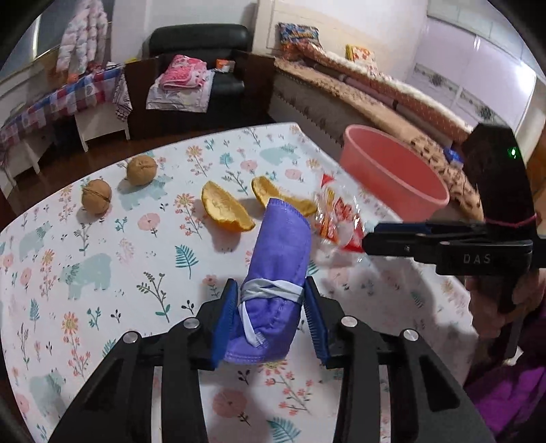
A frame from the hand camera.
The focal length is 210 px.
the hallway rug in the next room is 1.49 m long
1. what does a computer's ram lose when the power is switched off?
the data stored in it
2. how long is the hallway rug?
1.49 m
3. What depth would a depth sensor at the camera report for the spot at x=277, y=242, in inches? No need to be exact.
5 in
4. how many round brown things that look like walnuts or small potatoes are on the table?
there are two of them.
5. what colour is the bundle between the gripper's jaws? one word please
purple
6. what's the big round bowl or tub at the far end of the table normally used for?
it's normally used for holding things like food or other items.
7. Which one is less deep in the scene, the spot at x=240, y=321 or the spot at x=316, y=101?
the spot at x=240, y=321
8. Would you say the floral tablecloth @ x=102, y=259 lies more than 10 in from where the camera is? (yes/no)
no
9. please estimate depth for the spot at x=306, y=203
(Unit: inches) No need to be exact.
8 in
